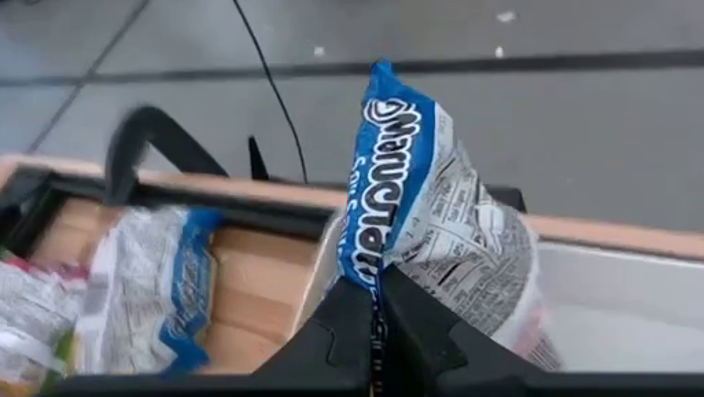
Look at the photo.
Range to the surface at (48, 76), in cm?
Approximately 267.2 cm
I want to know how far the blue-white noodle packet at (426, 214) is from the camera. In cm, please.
Approximately 11.1 cm
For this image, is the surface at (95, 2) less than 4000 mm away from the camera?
Yes
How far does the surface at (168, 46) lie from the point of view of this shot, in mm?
Approximately 2381 mm
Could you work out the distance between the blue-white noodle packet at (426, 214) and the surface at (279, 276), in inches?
Approximately 8.1 in
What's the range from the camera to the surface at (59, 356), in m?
Approximately 0.293 m
